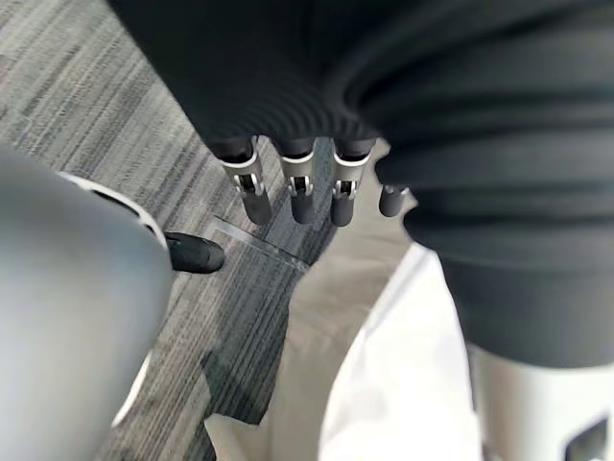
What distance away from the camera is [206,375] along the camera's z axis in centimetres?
51.8

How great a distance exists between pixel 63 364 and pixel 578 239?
177 mm

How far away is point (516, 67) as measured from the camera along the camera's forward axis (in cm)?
4.3

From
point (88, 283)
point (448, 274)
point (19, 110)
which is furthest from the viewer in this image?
point (19, 110)

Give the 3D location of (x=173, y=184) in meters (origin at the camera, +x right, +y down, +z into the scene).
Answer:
(-0.253, -0.096, 0.518)

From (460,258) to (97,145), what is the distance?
59.4 cm

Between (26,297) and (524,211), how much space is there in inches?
6.69

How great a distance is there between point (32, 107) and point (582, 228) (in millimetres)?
667

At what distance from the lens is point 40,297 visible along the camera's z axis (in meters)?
0.121

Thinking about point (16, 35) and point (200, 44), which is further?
point (16, 35)

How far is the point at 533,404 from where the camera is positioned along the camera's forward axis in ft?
0.211

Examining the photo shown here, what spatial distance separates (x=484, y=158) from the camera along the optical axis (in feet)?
0.161

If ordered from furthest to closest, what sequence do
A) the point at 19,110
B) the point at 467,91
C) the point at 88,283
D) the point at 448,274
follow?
the point at 19,110 > the point at 88,283 > the point at 448,274 > the point at 467,91

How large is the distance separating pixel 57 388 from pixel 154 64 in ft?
0.445

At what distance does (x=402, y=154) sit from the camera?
60mm

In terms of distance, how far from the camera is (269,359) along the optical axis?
0.556 metres

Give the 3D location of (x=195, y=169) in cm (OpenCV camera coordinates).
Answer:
(-22.0, -12.7, 53.2)

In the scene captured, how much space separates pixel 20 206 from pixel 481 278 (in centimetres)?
18.4

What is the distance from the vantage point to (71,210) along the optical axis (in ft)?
0.491

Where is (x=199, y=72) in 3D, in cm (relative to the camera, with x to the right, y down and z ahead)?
(-2.7, -3.9, 6.9)

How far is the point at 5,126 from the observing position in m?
0.438

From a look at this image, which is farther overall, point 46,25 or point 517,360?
point 46,25

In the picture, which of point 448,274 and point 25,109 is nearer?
point 448,274
